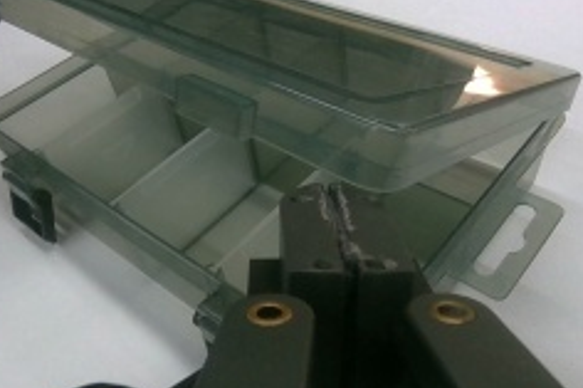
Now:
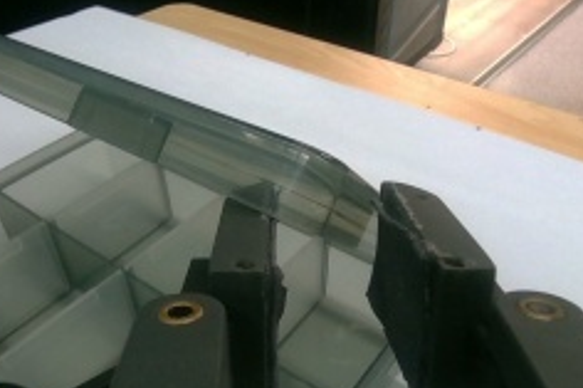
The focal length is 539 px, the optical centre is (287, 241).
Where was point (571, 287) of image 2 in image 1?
out of view
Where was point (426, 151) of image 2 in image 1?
[534, 2]
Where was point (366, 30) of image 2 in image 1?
out of view
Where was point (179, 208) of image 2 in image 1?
hidden
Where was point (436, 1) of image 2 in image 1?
out of view
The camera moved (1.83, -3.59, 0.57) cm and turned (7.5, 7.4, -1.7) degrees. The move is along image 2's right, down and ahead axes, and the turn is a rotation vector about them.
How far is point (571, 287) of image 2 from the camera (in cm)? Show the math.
Match in image 1: out of view, so can't triangulate
Depth ≈ 24.8 cm
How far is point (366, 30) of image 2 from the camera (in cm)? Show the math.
Match in image 1: out of view, so can't triangulate
Depth ≈ 153.4 cm
